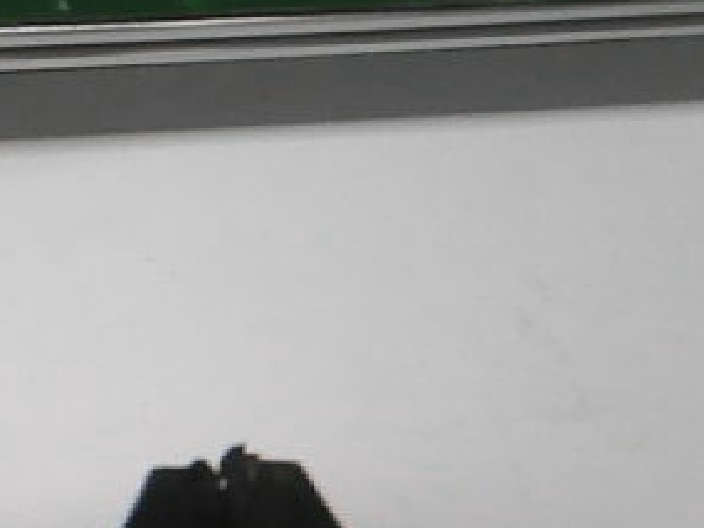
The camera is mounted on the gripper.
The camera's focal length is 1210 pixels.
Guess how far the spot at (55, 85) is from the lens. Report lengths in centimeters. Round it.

That's 31 cm.

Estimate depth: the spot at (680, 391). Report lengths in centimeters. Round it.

Roughly 33 cm from the viewpoint.

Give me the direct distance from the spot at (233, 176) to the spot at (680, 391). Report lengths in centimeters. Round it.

Around 13 cm.

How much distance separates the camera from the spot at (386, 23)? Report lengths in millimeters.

Its depth is about 256 mm.

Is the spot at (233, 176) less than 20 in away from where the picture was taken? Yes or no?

Yes.

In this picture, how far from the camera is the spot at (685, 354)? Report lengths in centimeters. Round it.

It's about 33 cm away.

